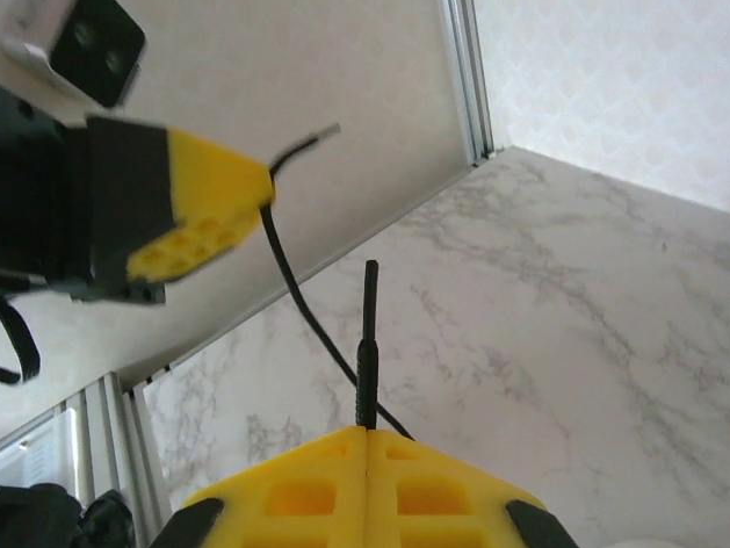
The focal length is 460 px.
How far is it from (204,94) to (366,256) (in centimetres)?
30.9

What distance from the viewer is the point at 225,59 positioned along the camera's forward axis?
0.57 metres

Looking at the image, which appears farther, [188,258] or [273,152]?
[273,152]

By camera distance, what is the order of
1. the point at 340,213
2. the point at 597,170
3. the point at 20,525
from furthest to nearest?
the point at 340,213 > the point at 597,170 > the point at 20,525

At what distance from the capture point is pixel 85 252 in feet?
0.54

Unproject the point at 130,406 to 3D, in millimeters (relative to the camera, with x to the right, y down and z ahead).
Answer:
(-324, 184, 625)

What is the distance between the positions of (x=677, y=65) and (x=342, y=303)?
18.74 inches

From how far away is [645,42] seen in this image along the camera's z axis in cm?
50.8

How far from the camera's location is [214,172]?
6.51 inches

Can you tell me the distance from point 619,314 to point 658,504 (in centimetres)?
19.6

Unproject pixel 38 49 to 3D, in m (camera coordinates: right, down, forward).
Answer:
(-0.122, -0.084, 0.170)

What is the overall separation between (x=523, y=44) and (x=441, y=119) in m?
0.18

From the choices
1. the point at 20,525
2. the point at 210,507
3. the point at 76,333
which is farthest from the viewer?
the point at 76,333

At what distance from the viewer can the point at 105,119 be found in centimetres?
16.3

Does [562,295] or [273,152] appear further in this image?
[273,152]

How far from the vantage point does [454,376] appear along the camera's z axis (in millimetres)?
492

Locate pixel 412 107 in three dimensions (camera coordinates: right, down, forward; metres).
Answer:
(0.079, -0.275, 0.755)

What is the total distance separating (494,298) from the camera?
0.55 metres

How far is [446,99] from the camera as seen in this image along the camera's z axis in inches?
30.89

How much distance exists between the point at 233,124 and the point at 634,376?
0.55 meters

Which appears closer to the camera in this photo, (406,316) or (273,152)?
(406,316)

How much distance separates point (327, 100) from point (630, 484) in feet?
1.92

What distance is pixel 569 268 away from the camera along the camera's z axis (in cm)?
55.1
